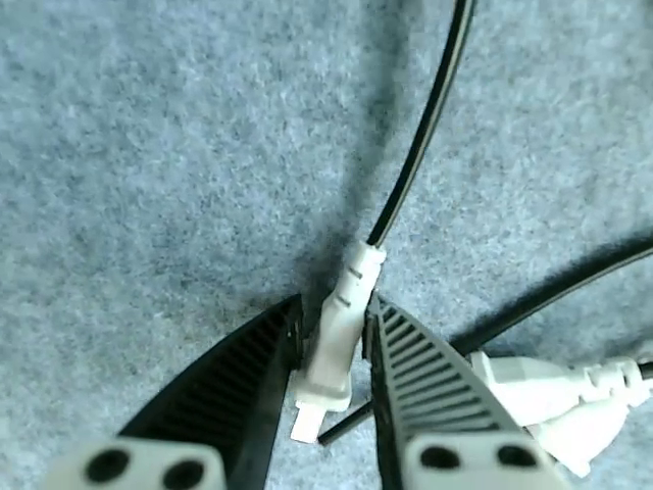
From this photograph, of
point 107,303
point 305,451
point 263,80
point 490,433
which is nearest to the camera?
point 490,433

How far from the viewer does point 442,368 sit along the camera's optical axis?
0.096m

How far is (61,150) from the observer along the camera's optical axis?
4.10 inches

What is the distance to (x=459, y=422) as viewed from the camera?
0.083 metres

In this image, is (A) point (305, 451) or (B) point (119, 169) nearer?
(B) point (119, 169)

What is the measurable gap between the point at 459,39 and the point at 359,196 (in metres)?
0.039

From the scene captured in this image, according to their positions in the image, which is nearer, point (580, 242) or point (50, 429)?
point (580, 242)

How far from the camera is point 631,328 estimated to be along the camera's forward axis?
126mm

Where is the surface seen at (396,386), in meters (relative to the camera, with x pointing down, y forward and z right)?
(0.028, 0.092, 0.014)

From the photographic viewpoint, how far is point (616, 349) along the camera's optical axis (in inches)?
5.08

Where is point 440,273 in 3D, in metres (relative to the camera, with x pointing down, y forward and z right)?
(0.007, 0.118, 0.029)

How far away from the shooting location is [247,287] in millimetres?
119

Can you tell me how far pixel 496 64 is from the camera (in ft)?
0.325

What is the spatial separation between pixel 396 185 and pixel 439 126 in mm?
16

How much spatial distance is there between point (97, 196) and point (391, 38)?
75 mm

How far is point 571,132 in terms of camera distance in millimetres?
105

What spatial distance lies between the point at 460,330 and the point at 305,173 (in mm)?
60
